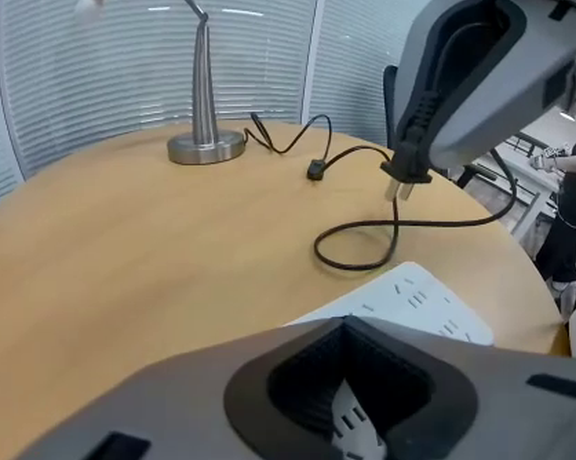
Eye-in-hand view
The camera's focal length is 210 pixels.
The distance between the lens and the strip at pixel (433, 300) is 118 millimeters.
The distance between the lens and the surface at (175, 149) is 347 millimeters.
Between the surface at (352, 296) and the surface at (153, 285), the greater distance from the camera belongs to the surface at (153, 285).
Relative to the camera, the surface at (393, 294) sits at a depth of 125 millimeters.
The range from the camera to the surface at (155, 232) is 215 millimeters.
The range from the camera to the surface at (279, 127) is 634 millimeters.
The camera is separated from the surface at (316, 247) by 194 millimeters.
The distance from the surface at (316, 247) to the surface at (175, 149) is 315 millimeters.
